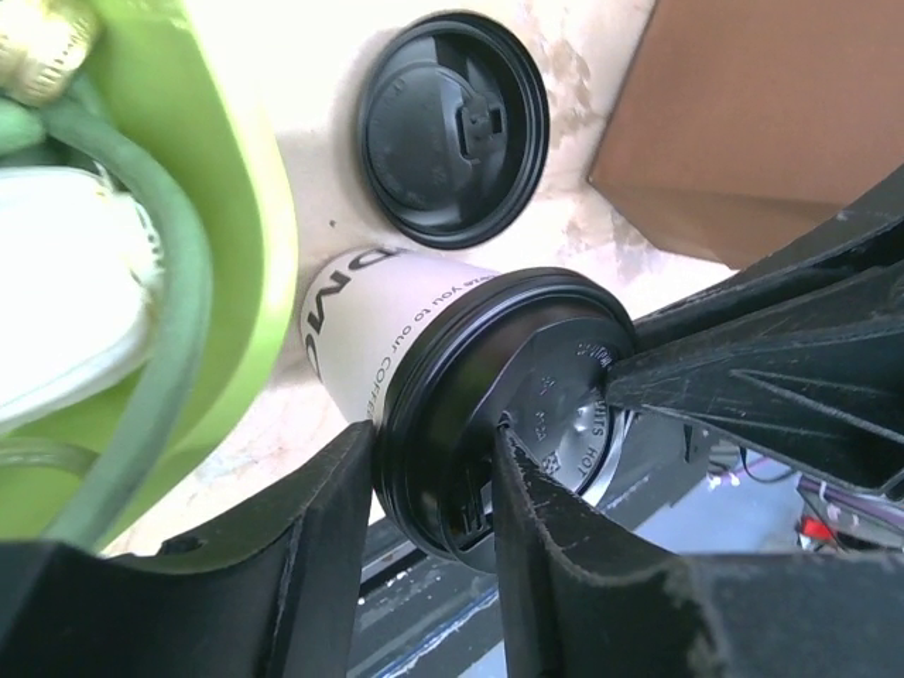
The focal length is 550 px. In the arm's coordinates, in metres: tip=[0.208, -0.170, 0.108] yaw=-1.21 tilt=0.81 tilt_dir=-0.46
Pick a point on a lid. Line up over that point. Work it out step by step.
Lid: at (454, 119)
Spot straight below the gripper: (430, 434)
Error right in the image ≈ 0.077 m
Error up in the image ≈ 0.086 m
Image right, in the arm's axes = (cos(yaw), sin(yaw)) = (cos(-1.21), sin(-1.21)) = (0.353, -0.936)
Image up, in the arm's axes = (-sin(yaw), cos(yaw)) = (0.936, 0.353)
Move = error right × image right + error up × image up = 0.077 × (0.353, -0.936) + 0.086 × (0.936, 0.353) = (0.108, -0.042) m
New position = tip + move = (0.208, -0.170) + (0.108, -0.042) = (0.316, -0.212) m
Distance to move = √(0.108² + (-0.042)²) = 0.116 m
Already lined up (within 0.02 m)? 0.116 ≥ 0.02, so no
